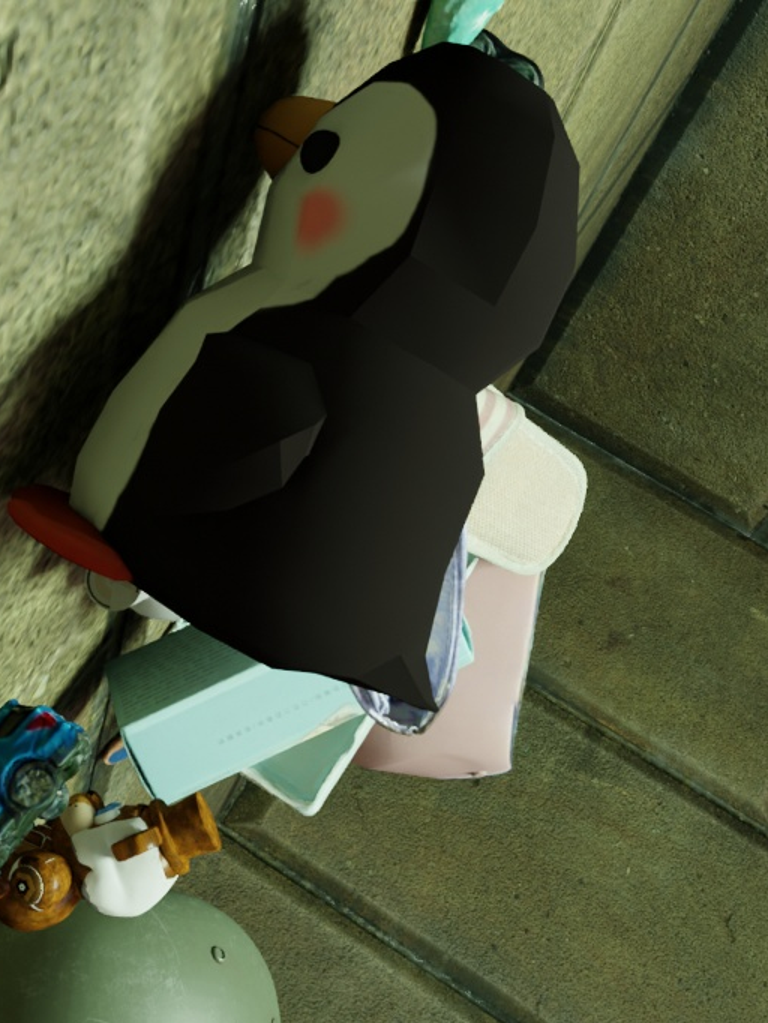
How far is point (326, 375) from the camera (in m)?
0.35
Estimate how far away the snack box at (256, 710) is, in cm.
68.1
